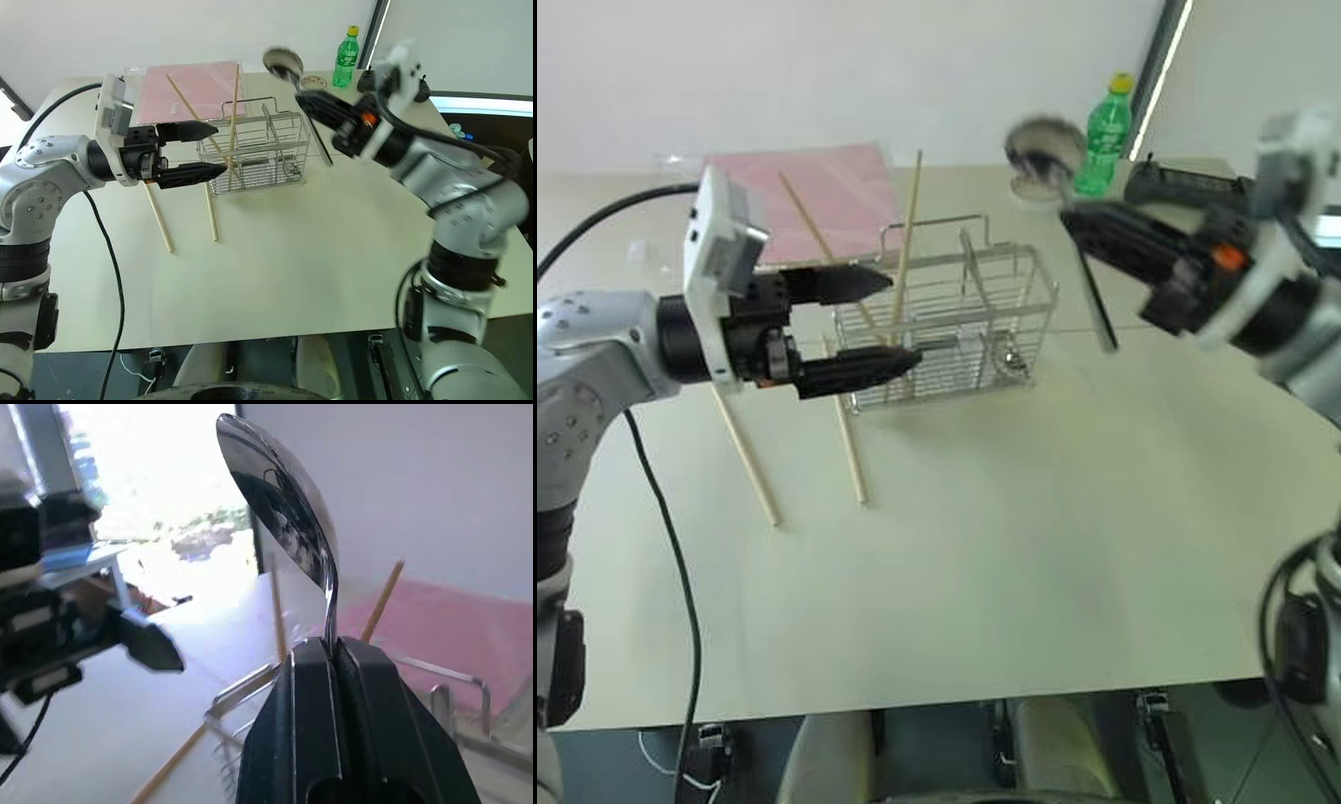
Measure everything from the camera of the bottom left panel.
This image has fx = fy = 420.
(1) Where along the depth axis is the surface at (352,667), counting from the camera?
Solution: Maybe 7.6 centimetres.
(2) Estimate the camera's range to the surface at (419,707).
Solution: It's roughly 6.8 centimetres from the lens.
(3) So how far away from us is the metal spoon at pixel (281,506) in this picture?
Solution: Depth: 10.8 centimetres.
(4) What's the camera's distance to the surface at (24,690)?
Solution: 21.6 centimetres, roughly.
(5) How far off is the surface at (17,583) from whoever took this picture?
Solution: The camera is 21.6 centimetres from the surface at (17,583).
(6) How distant is the surface at (45,656) from the metal spoon at pixel (281,506)?
Solution: The distance is about 17.6 centimetres.
(7) Which is at a greater distance from the camera, the surface at (511,716) or the surface at (239,630)?
Solution: I think the surface at (239,630).
